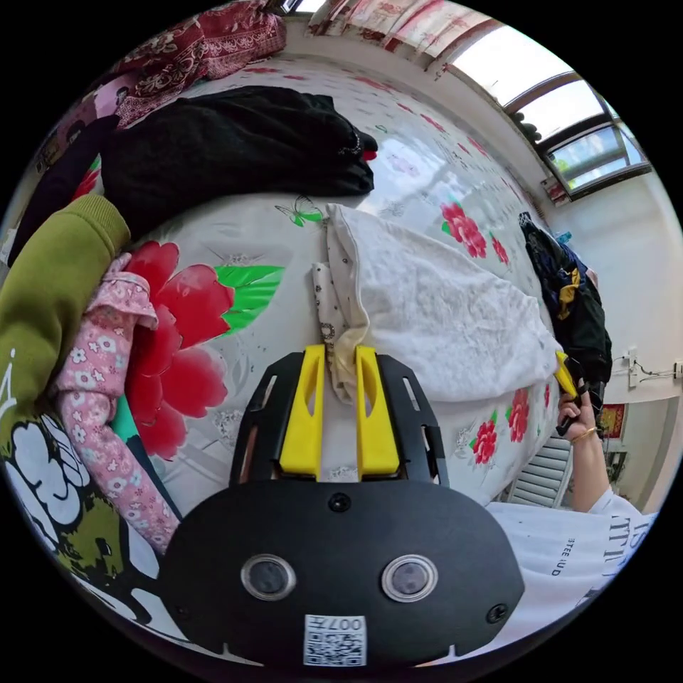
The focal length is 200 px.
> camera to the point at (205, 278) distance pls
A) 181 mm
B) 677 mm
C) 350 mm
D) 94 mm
A) 181 mm
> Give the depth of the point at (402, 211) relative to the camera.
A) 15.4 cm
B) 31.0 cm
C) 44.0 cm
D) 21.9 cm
B) 31.0 cm
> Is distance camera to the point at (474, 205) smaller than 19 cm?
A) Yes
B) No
B) No
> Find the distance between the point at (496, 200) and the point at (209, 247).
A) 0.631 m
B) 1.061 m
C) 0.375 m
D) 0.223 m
B) 1.061 m
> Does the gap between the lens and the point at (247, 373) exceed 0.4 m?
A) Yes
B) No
B) No
